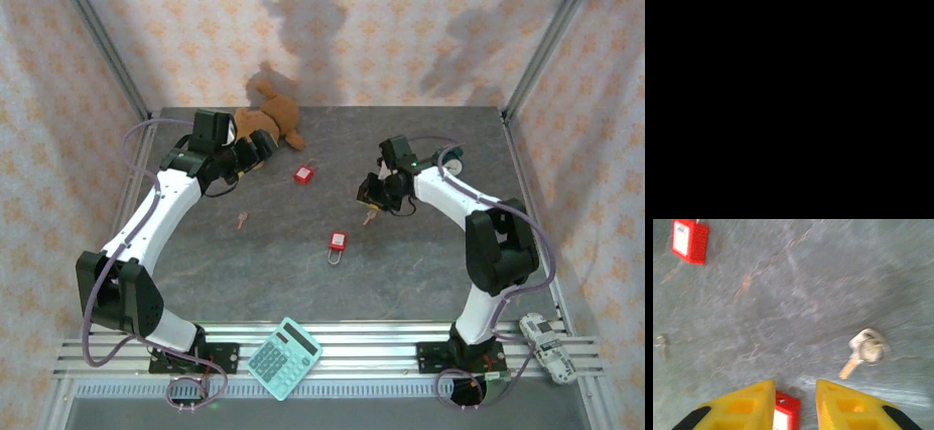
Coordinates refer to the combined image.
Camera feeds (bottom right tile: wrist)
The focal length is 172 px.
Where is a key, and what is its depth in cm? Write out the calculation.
Location: (863, 350)
Endpoints: (841, 369), (882, 336)
Size in pixels = √((882 - 841)² + (369 - 336)²) = 53 px
Actual size ≈ 4.6 cm
Distance from the camera = focal length · actual size / size in pixels = 172 · 4.6 / 53 = 14.9 cm
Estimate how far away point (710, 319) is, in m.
0.234
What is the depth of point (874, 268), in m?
0.126
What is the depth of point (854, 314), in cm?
14.0
